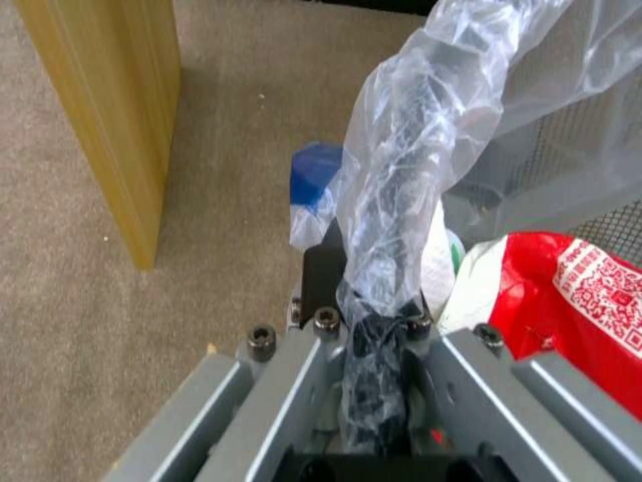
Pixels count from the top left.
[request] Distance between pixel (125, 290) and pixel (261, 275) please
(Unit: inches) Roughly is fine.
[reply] 8 in
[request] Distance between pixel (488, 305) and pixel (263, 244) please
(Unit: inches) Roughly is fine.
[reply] 19 in
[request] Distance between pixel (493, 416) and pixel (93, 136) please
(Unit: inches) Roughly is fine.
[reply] 17 in
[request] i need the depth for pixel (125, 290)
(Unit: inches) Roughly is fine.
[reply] 20 in
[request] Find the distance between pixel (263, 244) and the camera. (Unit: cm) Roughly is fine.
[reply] 60 cm
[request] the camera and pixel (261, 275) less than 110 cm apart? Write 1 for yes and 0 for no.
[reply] 1
